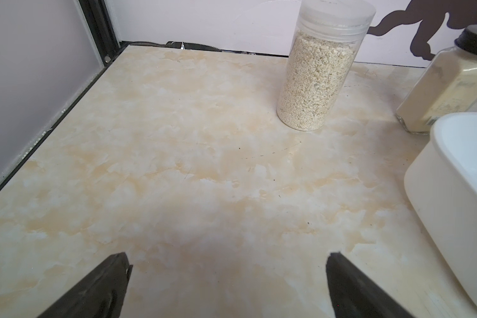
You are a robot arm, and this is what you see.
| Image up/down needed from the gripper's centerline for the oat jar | up |
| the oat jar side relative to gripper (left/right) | right |
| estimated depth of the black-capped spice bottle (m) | 0.213 |
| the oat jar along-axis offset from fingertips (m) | 0.156 |
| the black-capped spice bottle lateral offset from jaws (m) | 0.235 to the right |
